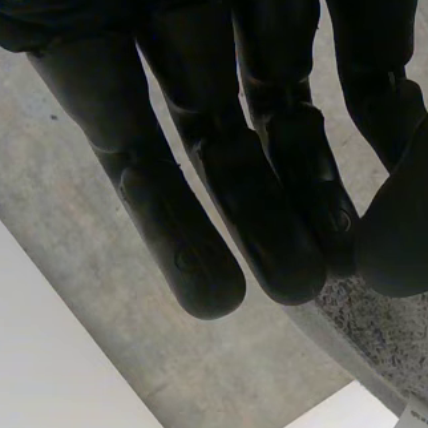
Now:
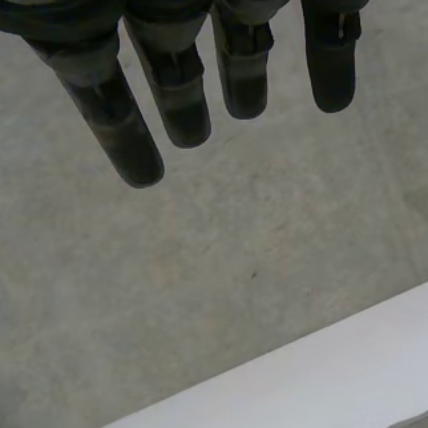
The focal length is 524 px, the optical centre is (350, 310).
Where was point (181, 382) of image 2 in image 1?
[337, 381]
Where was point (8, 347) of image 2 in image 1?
[183, 373]
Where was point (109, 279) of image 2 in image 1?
[259, 296]
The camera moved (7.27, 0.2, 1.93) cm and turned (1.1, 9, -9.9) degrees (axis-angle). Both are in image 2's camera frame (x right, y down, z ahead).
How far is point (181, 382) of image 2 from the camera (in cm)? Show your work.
Match in image 1: (337, 381)
Lens distortion: small
Corrected for the turn = (337, 381) rotated by (-1.1, -9, 9.9) degrees = (241, 382)
Shift in x = 241 - 181 = 60 px
Pixels from centre = 241 - 350 = -109 px
Depth = (focal length * move right - pixels from centre * move ahead) / shift = (524 * 7.27 - (-109) * 1.93) / 60 = (3809.48 - (-210.37)) / 60 = 4019.85 / 60 = 67.0 cm
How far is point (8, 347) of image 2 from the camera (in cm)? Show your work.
Match in image 1: (183, 373)
Lens distortion: too large to triangulate
Estimated depth ≈ 60.9 cm
